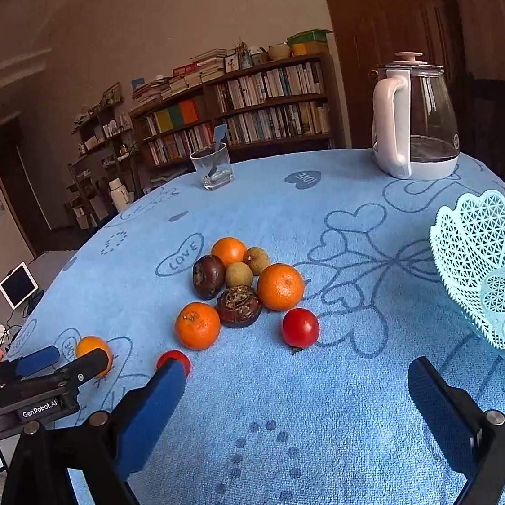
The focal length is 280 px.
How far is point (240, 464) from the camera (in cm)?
14.3
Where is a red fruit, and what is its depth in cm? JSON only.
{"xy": [300, 324], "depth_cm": 19.4}
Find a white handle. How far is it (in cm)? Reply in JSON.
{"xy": [392, 92], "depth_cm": 27.4}
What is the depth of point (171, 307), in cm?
26.7
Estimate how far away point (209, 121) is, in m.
1.669
